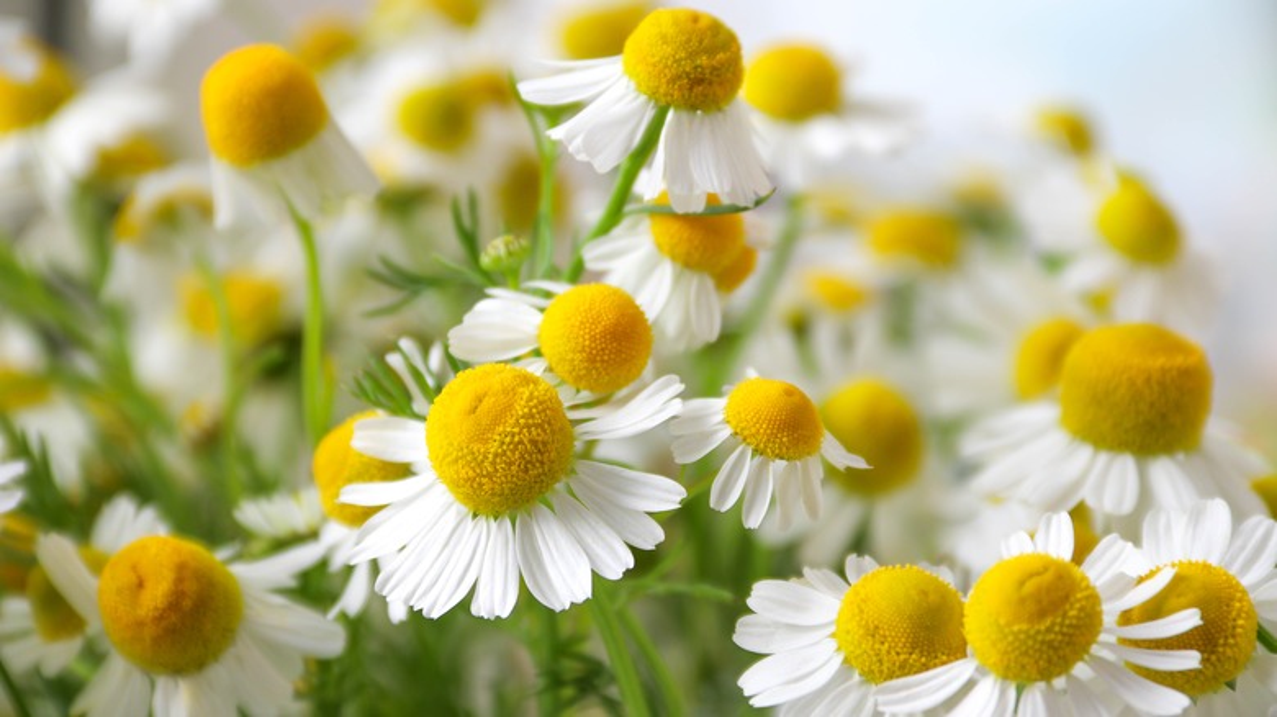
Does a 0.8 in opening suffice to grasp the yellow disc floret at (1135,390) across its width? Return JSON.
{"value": true}
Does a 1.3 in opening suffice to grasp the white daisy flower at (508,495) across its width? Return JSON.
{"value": true}
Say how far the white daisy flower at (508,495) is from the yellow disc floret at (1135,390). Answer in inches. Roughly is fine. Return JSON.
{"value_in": 2}
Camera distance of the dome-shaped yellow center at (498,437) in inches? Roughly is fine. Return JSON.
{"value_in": 4}
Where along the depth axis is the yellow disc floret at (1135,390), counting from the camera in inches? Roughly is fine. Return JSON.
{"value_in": 5}
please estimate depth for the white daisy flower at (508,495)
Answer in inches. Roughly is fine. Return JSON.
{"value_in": 5}
